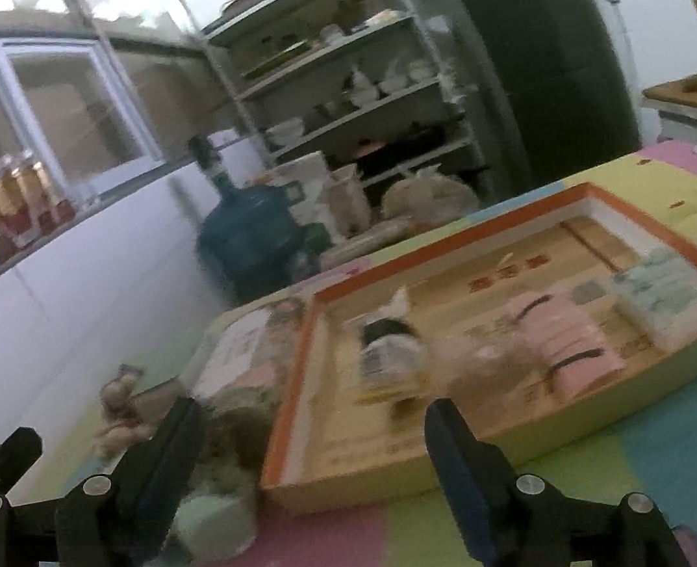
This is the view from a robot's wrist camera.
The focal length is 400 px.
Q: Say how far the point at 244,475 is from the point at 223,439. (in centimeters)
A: Approximately 2.6 cm
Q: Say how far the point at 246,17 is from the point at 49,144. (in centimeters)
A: Approximately 135.2 cm
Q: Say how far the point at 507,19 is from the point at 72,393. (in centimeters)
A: Approximately 202.1 cm
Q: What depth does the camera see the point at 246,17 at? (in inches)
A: Approximately 64.7 in
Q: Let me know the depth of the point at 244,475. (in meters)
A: Approximately 0.203 m
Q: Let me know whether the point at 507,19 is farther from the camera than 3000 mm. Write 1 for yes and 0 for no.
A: 0
